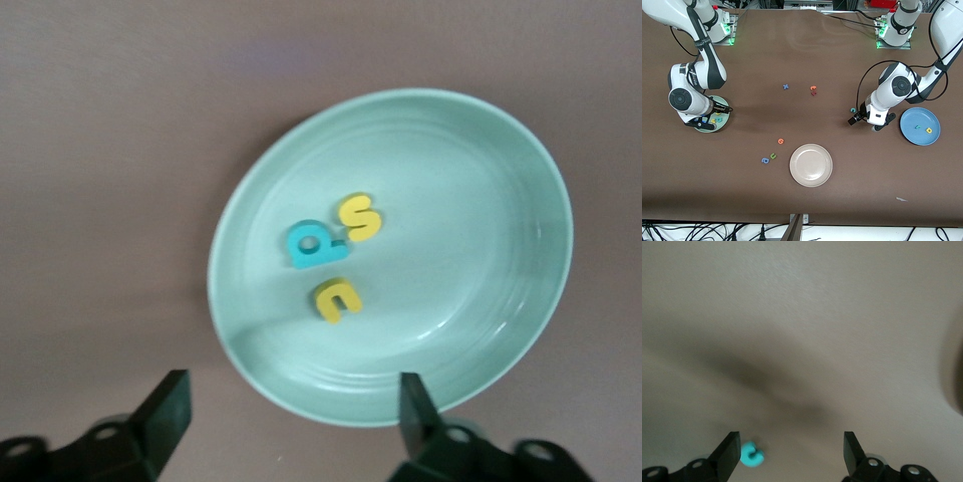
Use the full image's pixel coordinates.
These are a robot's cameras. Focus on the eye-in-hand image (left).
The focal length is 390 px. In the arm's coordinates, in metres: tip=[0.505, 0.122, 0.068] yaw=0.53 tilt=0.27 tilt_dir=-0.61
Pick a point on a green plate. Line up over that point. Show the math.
Green plate: pixel (501, 301)
Where the gripper would land: (290, 304)
Offset right in the image ~ 0.131 m
Offset up in the image ~ -0.007 m
Image right, in the arm's axes = (cos(yaw), sin(yaw)) = (cos(0.53), sin(0.53)) = (0.863, 0.506)
Image up, in the arm's axes = (-sin(yaw), cos(yaw)) = (-0.506, 0.863)
Move = offset right * image right + offset up * image up = 0.131 * (0.863, 0.506) + (-0.007) * (-0.506, 0.863) = (0.117, 0.060) m
Goal = tip + move = (0.505, 0.122) + (0.117, 0.060) = (0.622, 0.182) m
Length of the move = sqrt(0.117**2 + 0.060**2) = 0.131 m
Already lined up (within 0.02 m)? 0.131 >= 0.02, so no
